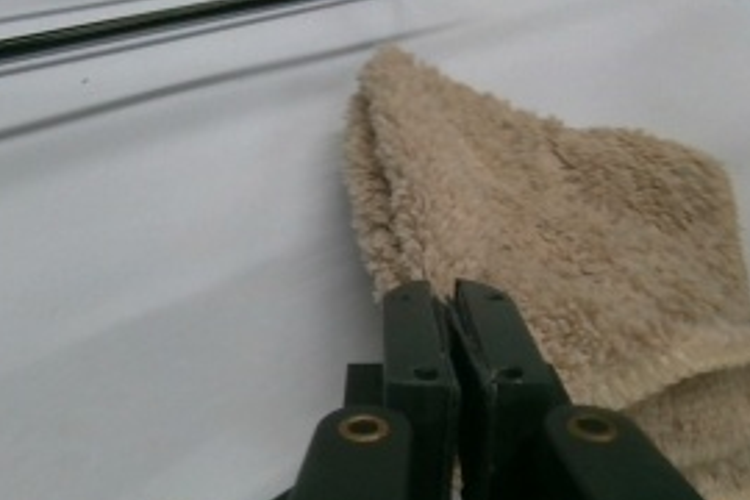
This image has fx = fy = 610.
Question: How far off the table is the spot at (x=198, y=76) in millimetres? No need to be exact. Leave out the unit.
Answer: 0

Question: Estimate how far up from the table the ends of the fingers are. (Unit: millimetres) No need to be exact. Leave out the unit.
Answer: 40

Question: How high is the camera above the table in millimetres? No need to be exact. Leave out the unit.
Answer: 136

